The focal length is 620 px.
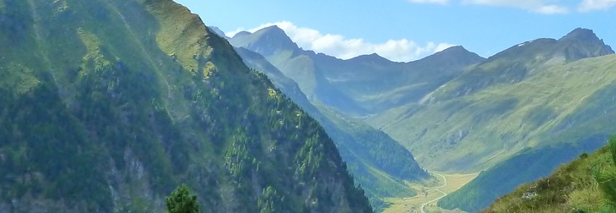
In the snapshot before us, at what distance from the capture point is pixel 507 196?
25396mm

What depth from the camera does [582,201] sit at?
58.6ft

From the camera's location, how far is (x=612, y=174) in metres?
6.75

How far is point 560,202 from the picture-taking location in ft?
66.7

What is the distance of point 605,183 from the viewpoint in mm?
6757

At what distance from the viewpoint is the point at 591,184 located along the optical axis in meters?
20.3

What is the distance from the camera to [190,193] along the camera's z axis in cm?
3881

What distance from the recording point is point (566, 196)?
20633mm

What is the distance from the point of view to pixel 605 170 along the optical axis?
6.80m
